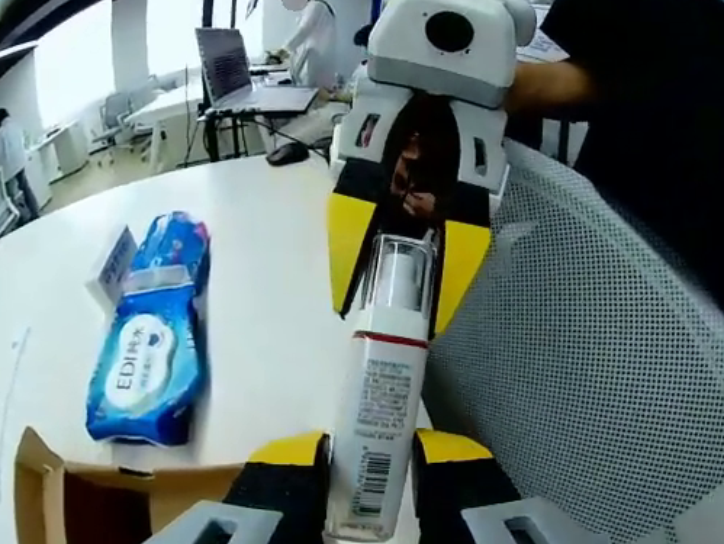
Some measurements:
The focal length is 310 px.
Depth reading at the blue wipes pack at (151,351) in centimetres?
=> 24.0
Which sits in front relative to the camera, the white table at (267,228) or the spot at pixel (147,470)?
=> spot at pixel (147,470)
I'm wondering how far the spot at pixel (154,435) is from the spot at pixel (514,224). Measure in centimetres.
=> 34.4
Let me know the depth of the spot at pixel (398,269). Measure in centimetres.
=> 11.6
